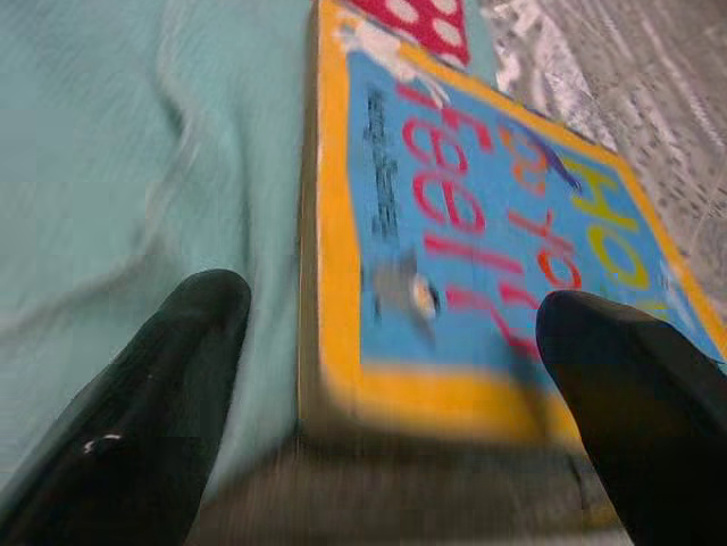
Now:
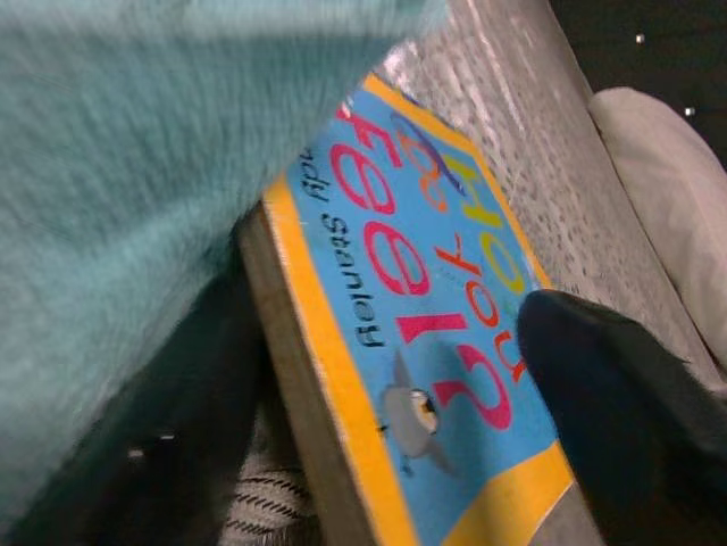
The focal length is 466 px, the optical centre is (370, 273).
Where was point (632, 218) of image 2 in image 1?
out of view
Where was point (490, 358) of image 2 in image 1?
hidden
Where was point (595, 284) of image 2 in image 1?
out of view
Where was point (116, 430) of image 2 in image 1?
on the gripper
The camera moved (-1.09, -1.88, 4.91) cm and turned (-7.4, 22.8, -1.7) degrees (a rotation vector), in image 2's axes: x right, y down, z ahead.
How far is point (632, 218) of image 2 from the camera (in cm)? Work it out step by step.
Same point in image 1: out of view, so can't triangulate
Depth by eye: about 61.1 cm
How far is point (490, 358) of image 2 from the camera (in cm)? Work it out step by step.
Same point in image 1: hidden, so can't triangulate
Depth by eye: about 12.9 cm
